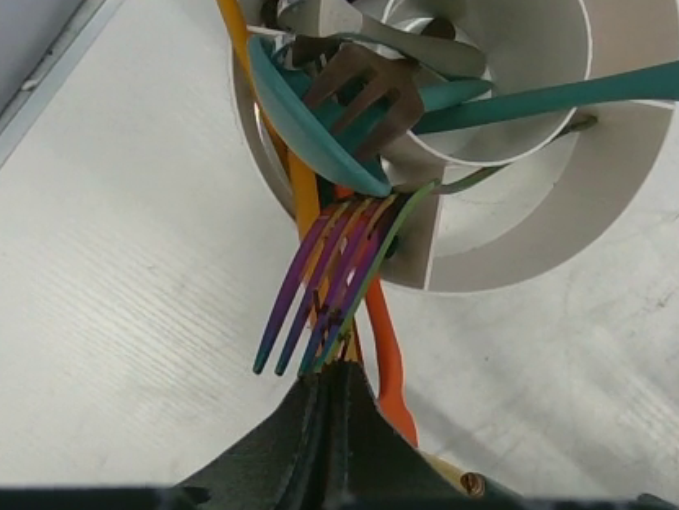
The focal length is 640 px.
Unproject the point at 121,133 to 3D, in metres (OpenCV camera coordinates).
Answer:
(-0.097, -0.054, 0.295)

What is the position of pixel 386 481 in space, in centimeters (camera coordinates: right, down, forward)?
(0.6, 2.8, 7.9)

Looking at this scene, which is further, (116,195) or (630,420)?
(630,420)

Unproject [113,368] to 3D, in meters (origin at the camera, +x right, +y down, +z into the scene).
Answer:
(-0.108, 0.055, 0.309)

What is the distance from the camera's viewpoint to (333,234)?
0.156 m

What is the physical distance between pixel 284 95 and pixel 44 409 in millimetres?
232

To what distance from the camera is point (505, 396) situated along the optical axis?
32.3cm

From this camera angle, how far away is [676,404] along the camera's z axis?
0.330 m

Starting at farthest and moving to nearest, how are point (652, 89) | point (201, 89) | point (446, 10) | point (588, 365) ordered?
point (588, 365) > point (201, 89) > point (446, 10) > point (652, 89)

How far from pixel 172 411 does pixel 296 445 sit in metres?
0.238

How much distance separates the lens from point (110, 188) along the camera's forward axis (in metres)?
0.298

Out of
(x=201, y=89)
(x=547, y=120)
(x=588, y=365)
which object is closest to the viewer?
(x=547, y=120)

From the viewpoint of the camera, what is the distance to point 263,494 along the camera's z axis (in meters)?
0.073

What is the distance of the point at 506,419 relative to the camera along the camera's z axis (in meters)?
0.325

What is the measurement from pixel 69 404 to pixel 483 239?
21.6 centimetres

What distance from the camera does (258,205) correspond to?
303 mm

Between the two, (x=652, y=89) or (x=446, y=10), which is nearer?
(x=652, y=89)

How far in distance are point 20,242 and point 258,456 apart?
251 millimetres

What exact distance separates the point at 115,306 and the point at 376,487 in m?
0.253

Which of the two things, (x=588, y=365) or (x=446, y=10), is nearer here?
(x=446, y=10)

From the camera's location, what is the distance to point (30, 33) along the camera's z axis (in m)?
0.301

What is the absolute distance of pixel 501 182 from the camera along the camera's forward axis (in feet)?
1.009

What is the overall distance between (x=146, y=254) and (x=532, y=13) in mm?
195
